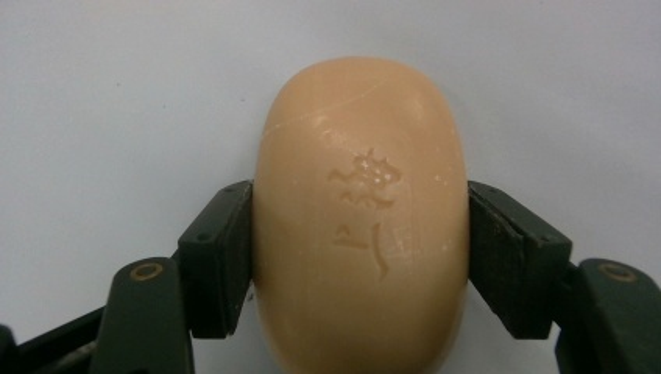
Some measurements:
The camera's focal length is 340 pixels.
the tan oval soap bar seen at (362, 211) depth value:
71mm
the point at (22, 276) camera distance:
106mm
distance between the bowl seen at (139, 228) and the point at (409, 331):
can't see any bowl
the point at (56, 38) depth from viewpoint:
116mm
